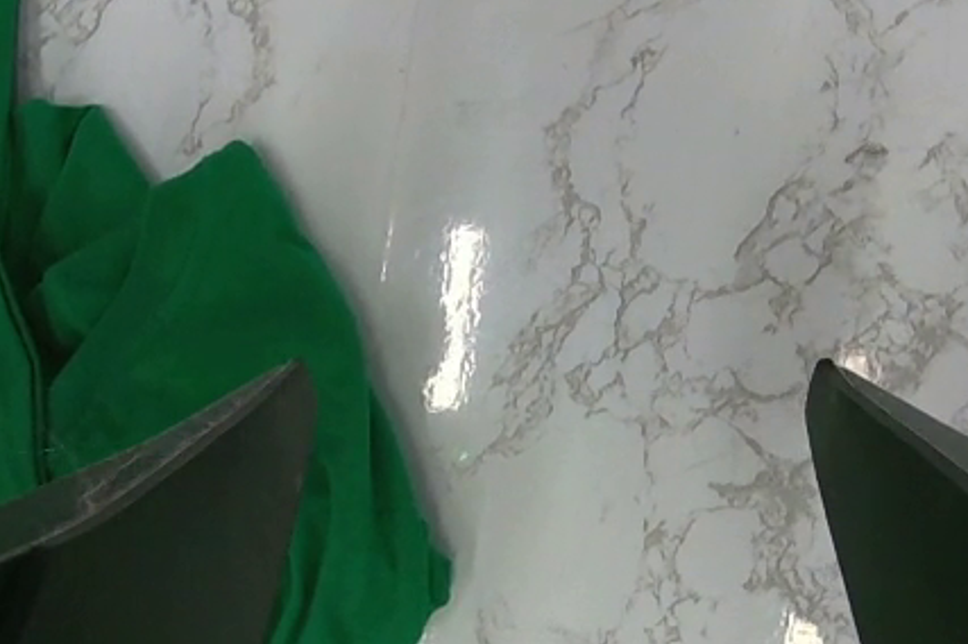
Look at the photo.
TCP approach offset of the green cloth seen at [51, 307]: 110 mm
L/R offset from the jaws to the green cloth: left 179 mm
